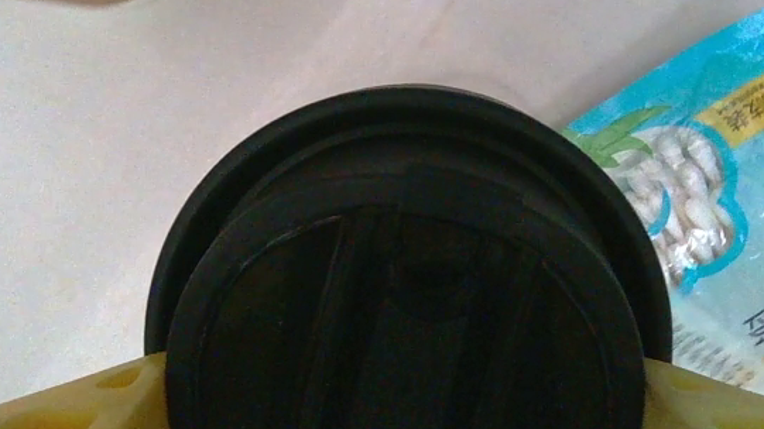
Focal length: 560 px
[INFO] lens-to-takeout coffee at <407, 330> distance (inches): 3.0
[INFO] forward gripper travel left to the snack packet at <718, 203> (inches): 2.9
[INFO] the snack packet at <718, 203> left-right relation to gripper: right
[INFO] up-down alignment to the takeout coffee at <407, 330>, tool frame (inches; positive means up): +0.8
